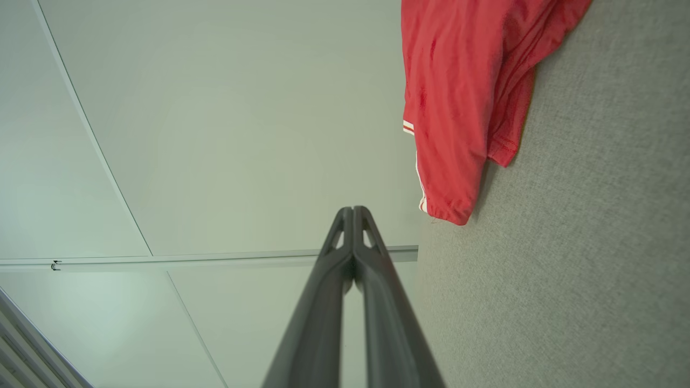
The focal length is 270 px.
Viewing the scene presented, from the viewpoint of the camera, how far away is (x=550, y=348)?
16.4 centimetres

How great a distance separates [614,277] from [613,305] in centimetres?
1.4

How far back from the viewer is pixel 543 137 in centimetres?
15.3

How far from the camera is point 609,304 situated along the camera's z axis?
12.5cm

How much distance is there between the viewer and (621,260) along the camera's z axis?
0.12m

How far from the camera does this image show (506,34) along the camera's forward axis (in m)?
0.14

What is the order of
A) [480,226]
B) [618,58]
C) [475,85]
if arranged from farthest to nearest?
[480,226]
[475,85]
[618,58]

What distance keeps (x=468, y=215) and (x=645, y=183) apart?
0.13m

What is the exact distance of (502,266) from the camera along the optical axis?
20.1 centimetres

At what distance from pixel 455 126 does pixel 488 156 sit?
0.110 ft

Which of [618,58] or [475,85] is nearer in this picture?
[618,58]

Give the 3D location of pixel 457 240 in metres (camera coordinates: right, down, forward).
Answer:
(0.114, 0.049, 0.269)

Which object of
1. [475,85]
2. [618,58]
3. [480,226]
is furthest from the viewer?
[480,226]

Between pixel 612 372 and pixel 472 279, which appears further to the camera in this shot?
pixel 472 279

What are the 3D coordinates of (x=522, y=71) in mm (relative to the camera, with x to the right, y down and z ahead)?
(101, -68, 148)

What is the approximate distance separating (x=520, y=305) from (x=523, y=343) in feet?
0.09

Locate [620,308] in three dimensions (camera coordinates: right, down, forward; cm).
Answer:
(13.1, 5.5, 12.0)

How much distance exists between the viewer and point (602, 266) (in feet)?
0.42

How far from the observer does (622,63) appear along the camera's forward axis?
0.11 meters

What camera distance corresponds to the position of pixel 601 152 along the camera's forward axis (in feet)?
0.40

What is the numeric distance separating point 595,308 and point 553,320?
1.27 inches

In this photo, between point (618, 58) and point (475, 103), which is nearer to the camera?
point (618, 58)

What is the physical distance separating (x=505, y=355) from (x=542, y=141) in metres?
0.17
